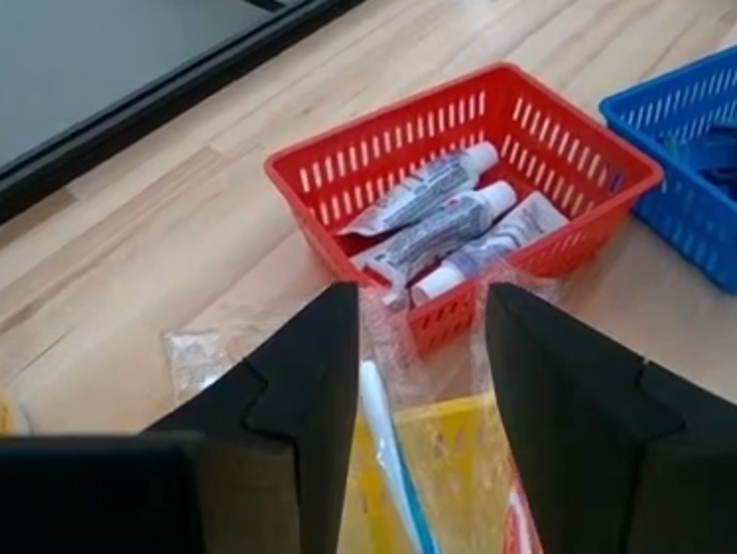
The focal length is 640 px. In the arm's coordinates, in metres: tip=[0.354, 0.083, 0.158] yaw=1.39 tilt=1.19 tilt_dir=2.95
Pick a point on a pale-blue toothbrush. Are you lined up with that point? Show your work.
Pale-blue toothbrush: at (379, 432)
Going straight down, the gripper lands: below the image
Offset right in the image ~ -0.005 m
Offset up in the image ~ 0.028 m
Image right, in the arm's axes = (cos(yaw), sin(yaw)) = (cos(1.39), sin(1.39)) = (0.180, 0.984)
Image up, in the arm's axes = (-sin(yaw), cos(yaw)) = (-0.984, 0.180)
Move = offset right * image right + offset up * image up = -0.005 * (0.180, 0.984) + 0.028 * (-0.984, 0.180) = (-0.028, 0.000) m
Target = tip + move = (0.354, 0.083) + (-0.028, 0.000) = (0.326, 0.083) m
Length of the move = sqrt((-0.028)**2 + 0.000**2) = 0.028 m
Lined up (within 0.02 m)? 0.028 >= 0.02, so no
